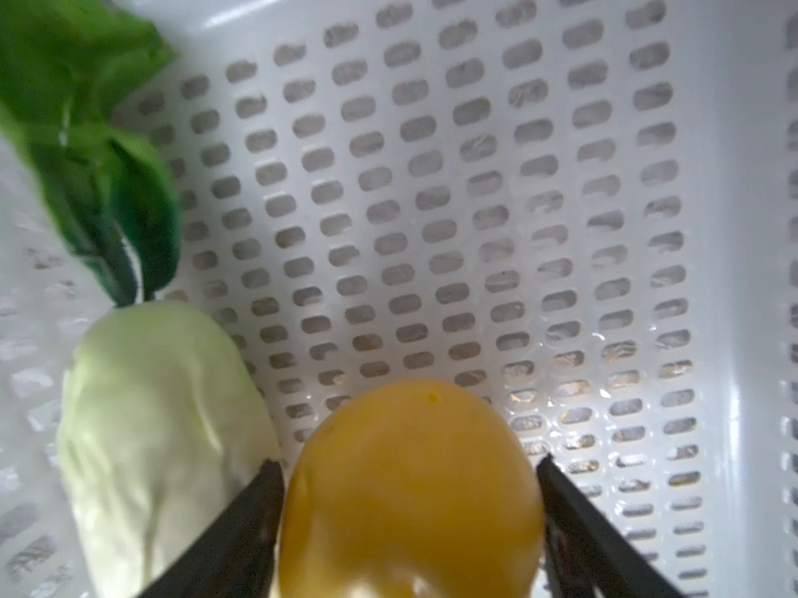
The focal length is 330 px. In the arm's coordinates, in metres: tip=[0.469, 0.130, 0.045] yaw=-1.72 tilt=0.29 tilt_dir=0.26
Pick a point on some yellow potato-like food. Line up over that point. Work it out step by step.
Yellow potato-like food: pixel (414, 512)
Going straight down, the gripper lands at: (405, 480)
Offset right in the image ≈ 0.004 m
Offset up in the image ≈ 0.013 m, after correcting for the viewing angle (in raw pixels, the point is below the landing spot)
Image right, in the arm's axes = (cos(yaw), sin(yaw)) = (cos(-1.72), sin(-1.72)) = (-0.149, -0.989)
Image up, in the arm's axes = (-sin(yaw), cos(yaw)) = (0.989, -0.149)
Move = offset right × image right + offset up × image up = 0.004 × (-0.149, -0.989) + 0.013 × (0.989, -0.149) = (0.012, -0.006) m
New position = tip + move = (0.469, 0.130) + (0.012, -0.006) = (0.481, 0.124) m
Distance to move = √(0.012² + (-0.006)²) = 0.013 m
Lined up to begin with (within 0.02 m)? 0.013 < 0.02, so yes
